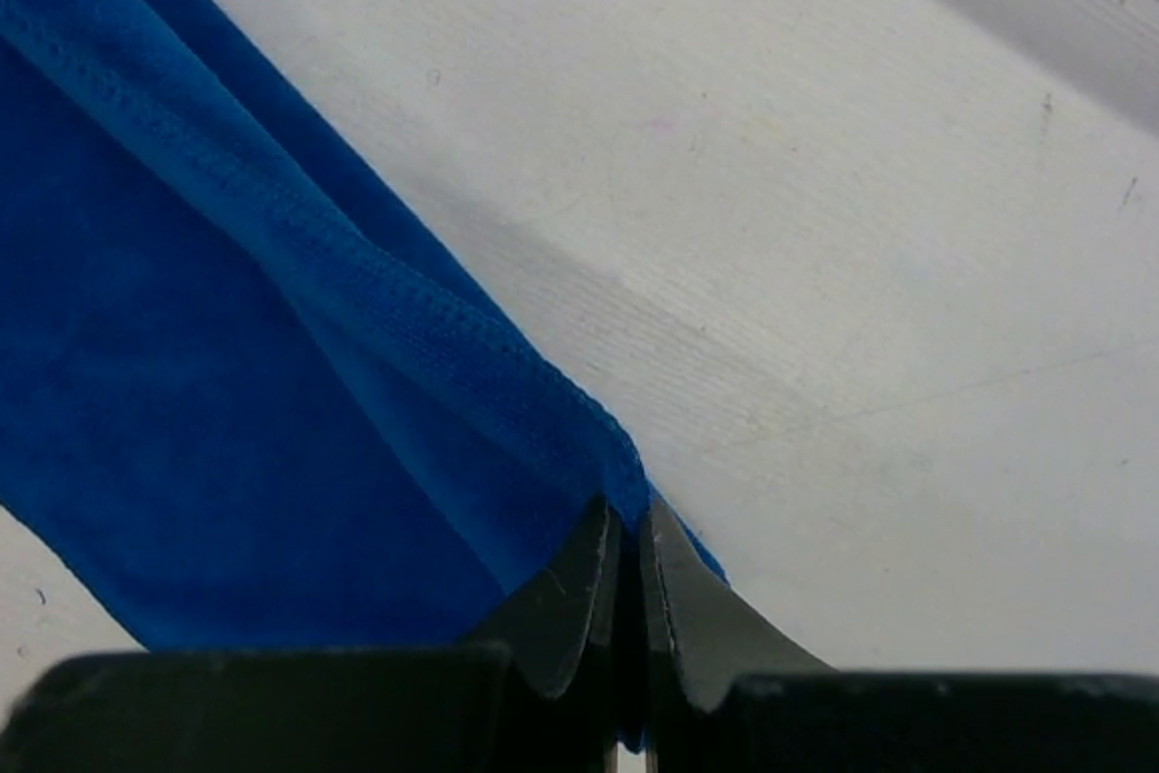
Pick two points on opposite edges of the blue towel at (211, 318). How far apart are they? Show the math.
Physical size ≈ 15.3 cm
Edge pixels: (11, 511), (367, 169)
Size in pixels = √((367 - 11)² + (511 - 169)²) = 494 px
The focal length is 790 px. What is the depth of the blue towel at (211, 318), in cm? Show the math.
Depth = focal length · physical size / size in pixels = 790 · 15.3 / 494 = 24.5 cm
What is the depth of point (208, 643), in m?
0.25
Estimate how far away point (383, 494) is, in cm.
25.0
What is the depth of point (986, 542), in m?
0.28
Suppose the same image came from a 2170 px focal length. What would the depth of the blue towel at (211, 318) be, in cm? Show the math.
Depth = focal length · physical size / size in pixels = 2170 · 15.3 / 494 = 67.2 cm
